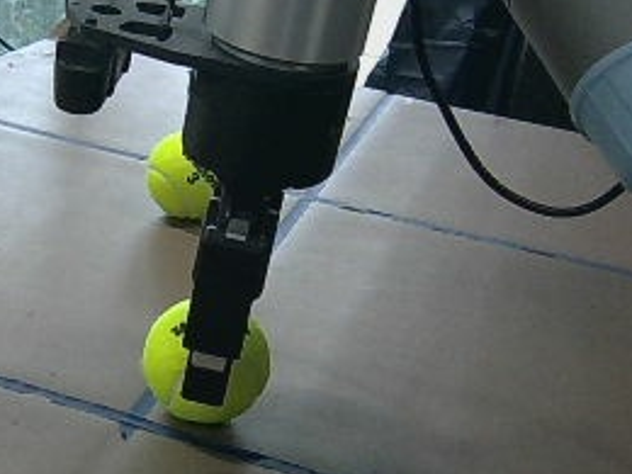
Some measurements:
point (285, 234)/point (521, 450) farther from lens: point (285, 234)
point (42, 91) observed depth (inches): 44.1
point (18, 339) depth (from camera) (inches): 25.6
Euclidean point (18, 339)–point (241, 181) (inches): 8.8
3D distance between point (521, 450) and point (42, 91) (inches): 26.5
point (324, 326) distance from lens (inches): 29.0
